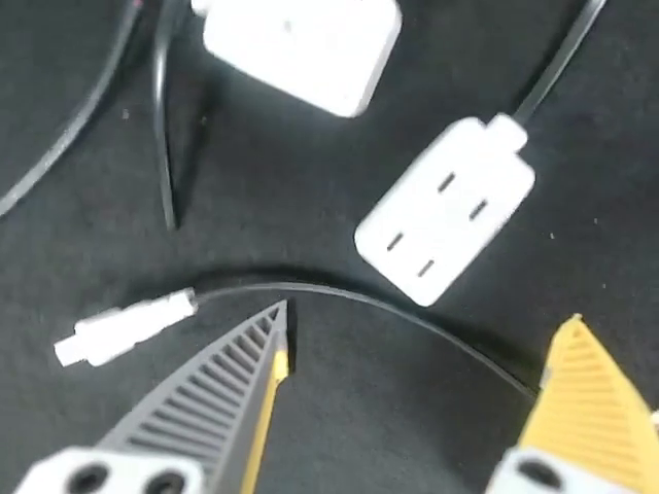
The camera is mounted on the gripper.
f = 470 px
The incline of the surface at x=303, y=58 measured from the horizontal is 3 deg.
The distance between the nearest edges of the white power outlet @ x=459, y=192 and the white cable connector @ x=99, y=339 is 61mm.
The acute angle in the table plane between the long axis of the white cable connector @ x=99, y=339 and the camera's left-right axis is 26 deg.
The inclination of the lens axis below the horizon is 71 deg.
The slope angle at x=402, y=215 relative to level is 12 deg.
